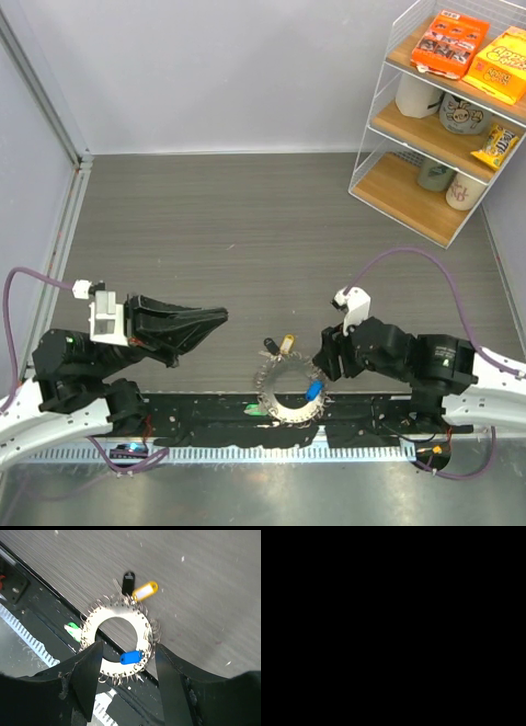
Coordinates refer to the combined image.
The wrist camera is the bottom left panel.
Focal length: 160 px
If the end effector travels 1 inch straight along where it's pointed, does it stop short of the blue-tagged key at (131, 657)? Yes
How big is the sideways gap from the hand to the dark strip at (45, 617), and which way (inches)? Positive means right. -7.3
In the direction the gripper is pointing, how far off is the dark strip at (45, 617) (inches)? 6.2
